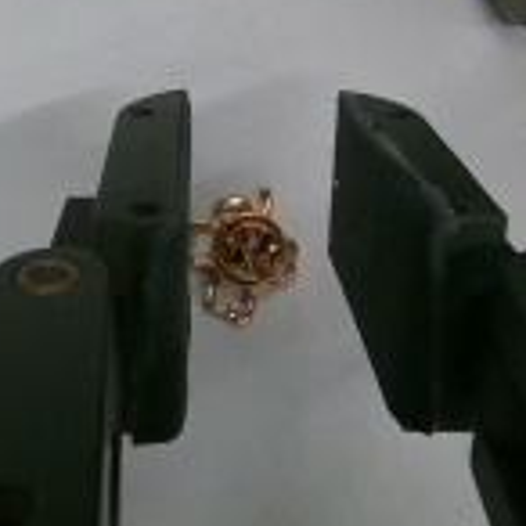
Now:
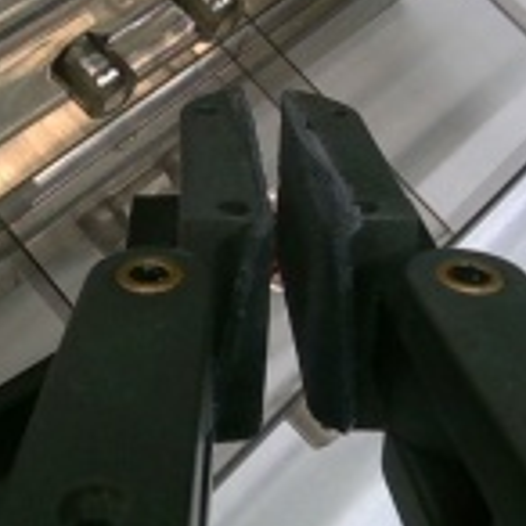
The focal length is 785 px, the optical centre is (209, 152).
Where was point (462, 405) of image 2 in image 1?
on the gripper
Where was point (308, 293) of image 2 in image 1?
on the gripper
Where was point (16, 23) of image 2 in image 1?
out of view
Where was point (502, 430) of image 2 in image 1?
on the gripper
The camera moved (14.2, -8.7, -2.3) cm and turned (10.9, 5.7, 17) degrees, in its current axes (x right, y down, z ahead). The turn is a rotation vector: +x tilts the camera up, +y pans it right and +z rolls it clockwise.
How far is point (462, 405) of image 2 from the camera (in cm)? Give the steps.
Match in image 1: it moves with the camera, so can't triangulate
Depth by eye ≈ 6.3 cm
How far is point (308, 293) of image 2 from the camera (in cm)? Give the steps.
Match in image 1: it moves with the camera, so can't triangulate
Depth by eye ≈ 9.2 cm
